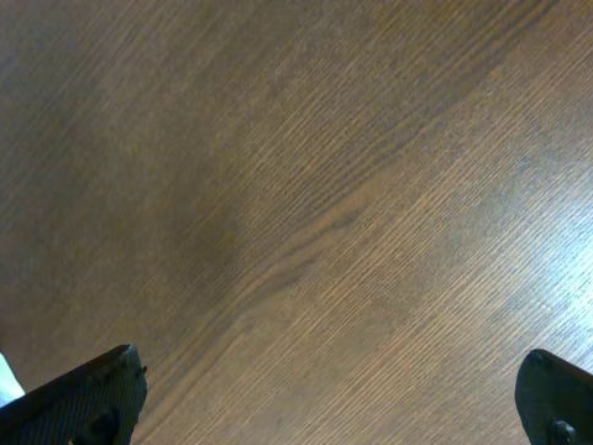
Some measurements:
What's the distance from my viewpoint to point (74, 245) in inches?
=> ~11.1 in
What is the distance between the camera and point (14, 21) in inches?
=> ~11.3 in
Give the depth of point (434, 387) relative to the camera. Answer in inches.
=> ~9.2 in
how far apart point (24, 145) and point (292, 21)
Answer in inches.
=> ~7.9 in
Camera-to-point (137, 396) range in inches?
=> ~3.8 in
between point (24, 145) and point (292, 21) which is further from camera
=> Point (24, 145)
